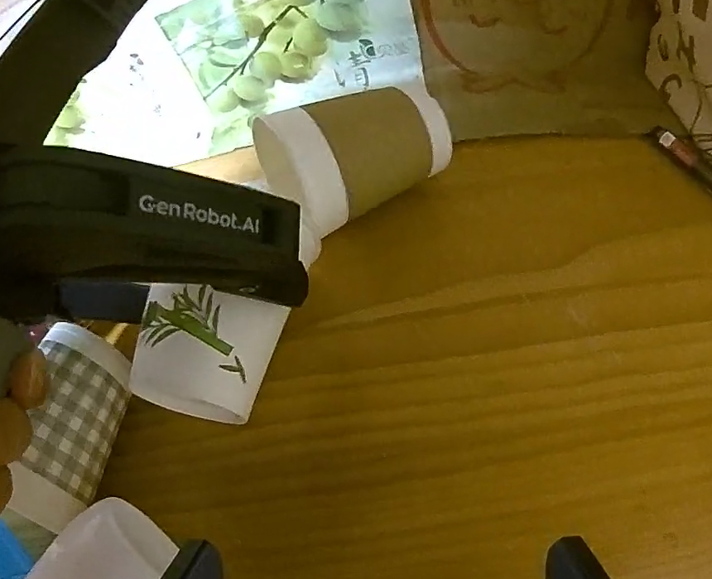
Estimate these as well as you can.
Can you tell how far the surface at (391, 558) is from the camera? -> ~16.8 centimetres
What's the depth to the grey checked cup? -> ~18.7 centimetres
